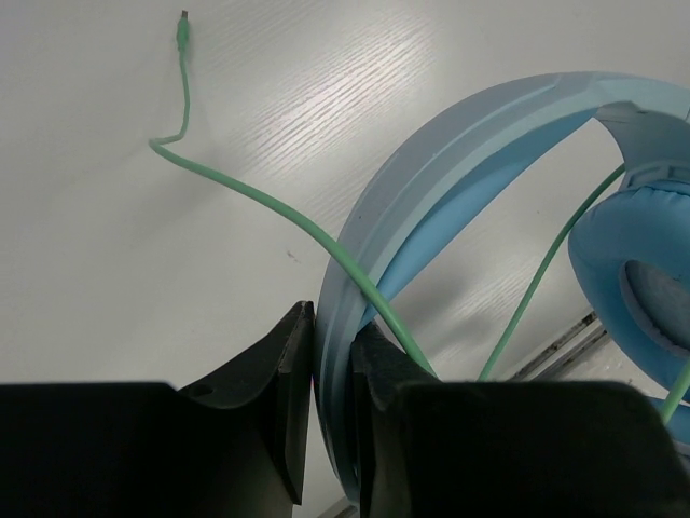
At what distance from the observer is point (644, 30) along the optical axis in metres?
0.37

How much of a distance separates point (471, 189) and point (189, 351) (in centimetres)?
28.5

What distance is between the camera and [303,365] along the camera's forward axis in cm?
10.7

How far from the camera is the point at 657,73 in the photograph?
0.37 metres

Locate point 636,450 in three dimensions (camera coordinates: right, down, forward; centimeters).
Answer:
(2.1, 1.4, 3.1)

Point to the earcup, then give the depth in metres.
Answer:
[636, 270], 0.174 metres

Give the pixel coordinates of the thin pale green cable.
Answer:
(270, 205)

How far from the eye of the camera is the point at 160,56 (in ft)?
1.09

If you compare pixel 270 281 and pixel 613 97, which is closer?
pixel 613 97

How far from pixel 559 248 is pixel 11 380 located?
451mm

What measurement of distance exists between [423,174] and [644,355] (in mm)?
152

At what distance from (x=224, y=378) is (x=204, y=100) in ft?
1.01

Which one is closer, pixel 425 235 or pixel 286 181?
pixel 425 235

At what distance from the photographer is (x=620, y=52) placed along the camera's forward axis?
0.37m

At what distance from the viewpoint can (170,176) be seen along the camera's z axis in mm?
333

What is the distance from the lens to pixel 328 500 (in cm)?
34.8

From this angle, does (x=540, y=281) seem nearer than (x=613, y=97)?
No

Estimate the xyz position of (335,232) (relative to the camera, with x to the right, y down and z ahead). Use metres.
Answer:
(-0.010, -0.027, 0.346)

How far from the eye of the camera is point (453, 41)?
35.4 cm
